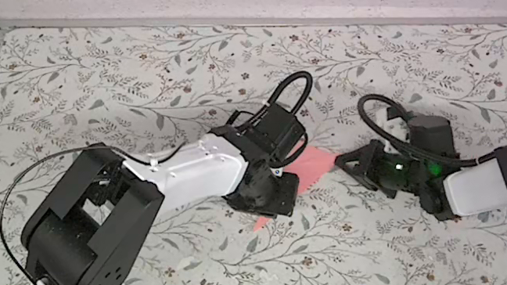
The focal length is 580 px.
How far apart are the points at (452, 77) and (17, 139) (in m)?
0.838
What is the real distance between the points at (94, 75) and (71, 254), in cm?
66.8
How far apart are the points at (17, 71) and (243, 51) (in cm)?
45.5
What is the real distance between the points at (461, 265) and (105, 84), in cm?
70.8
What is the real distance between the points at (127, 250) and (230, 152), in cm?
19.9
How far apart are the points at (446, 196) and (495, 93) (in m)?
0.432
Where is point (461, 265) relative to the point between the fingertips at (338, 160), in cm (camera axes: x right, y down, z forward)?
17.2, 14.7, -11.6
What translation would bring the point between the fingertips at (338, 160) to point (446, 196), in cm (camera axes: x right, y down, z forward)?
10.3, 1.3, -24.5
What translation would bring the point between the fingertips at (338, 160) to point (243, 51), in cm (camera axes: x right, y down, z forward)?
-16.5, -20.0, 16.6
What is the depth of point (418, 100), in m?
1.117
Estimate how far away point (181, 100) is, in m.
1.115
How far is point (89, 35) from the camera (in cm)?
121.7
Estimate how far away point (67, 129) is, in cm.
107.1
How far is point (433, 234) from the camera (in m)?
0.943
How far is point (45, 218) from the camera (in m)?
0.546
